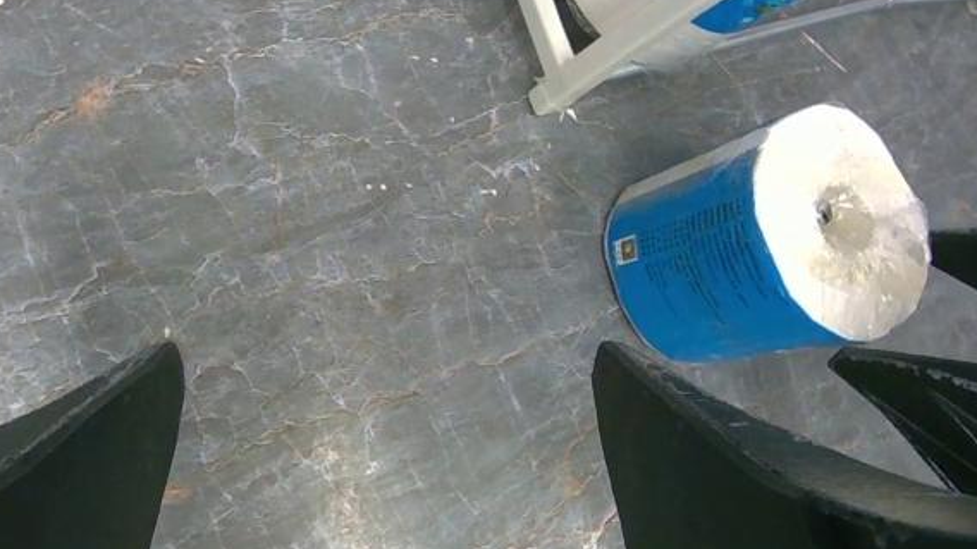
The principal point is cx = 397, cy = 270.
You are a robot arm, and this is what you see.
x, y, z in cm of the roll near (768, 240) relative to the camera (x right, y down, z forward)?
[15.4, -1.3, 30.9]
